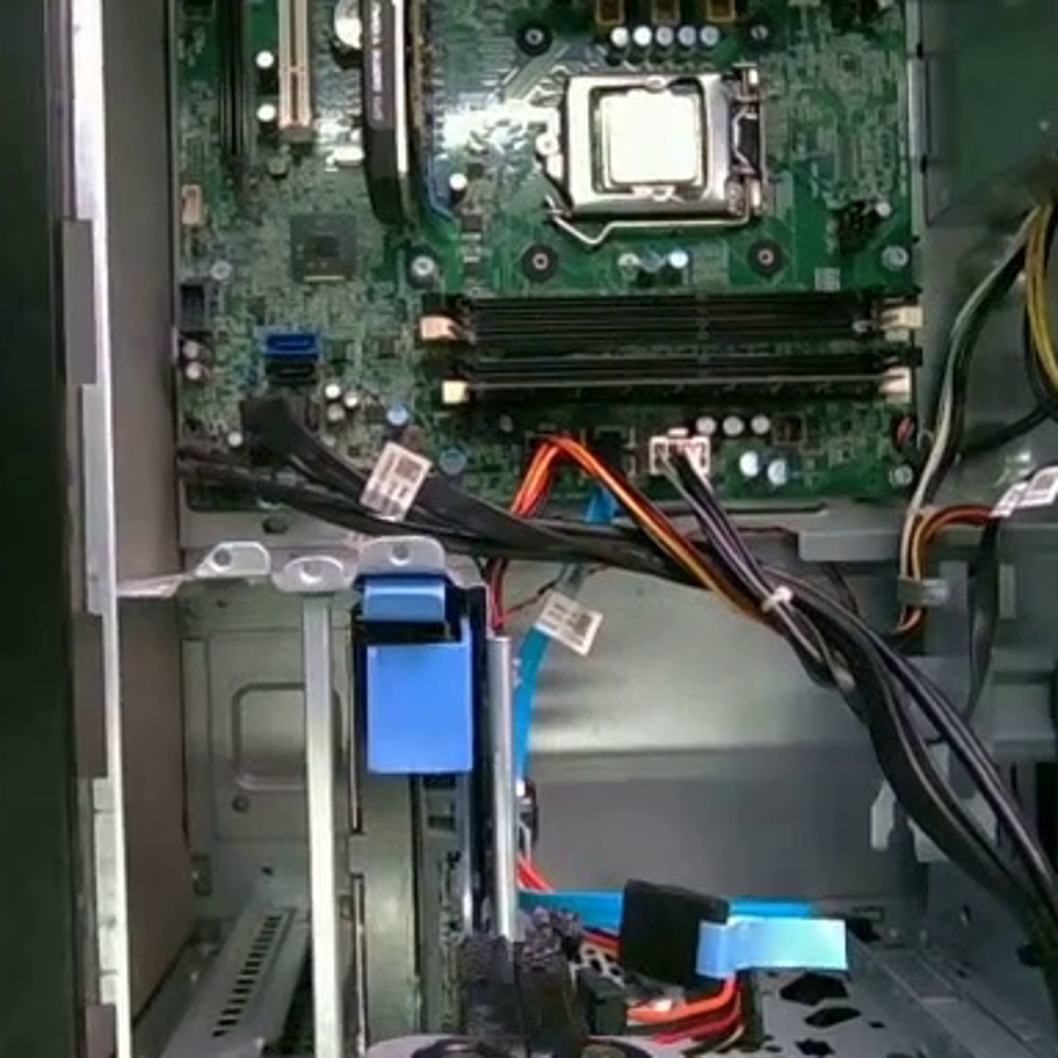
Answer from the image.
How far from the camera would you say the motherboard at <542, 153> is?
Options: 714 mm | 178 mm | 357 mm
357 mm
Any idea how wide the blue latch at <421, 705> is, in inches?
0.9 in
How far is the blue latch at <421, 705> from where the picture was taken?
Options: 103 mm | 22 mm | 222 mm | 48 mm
222 mm
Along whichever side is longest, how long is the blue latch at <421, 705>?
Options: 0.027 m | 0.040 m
0.040 m
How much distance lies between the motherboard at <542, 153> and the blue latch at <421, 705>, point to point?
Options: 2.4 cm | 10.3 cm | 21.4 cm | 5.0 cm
21.4 cm
